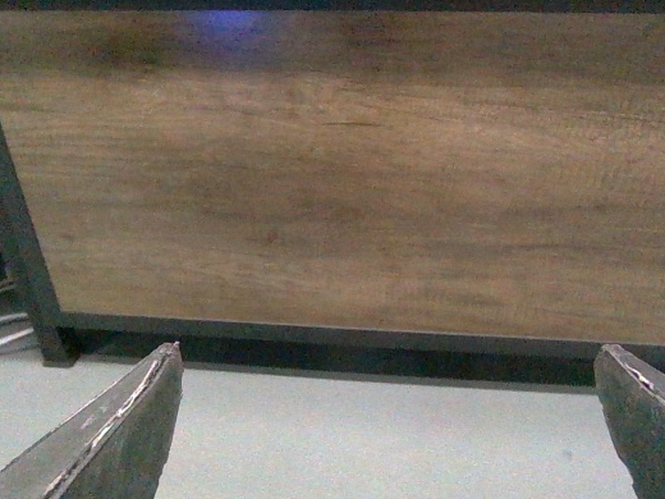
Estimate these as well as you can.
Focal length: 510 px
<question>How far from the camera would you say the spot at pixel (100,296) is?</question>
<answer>About 27.6 in.</answer>
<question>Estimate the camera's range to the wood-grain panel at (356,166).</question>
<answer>About 22.0 in.</answer>
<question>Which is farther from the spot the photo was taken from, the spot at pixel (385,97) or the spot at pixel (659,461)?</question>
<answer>Probably the spot at pixel (385,97).</answer>
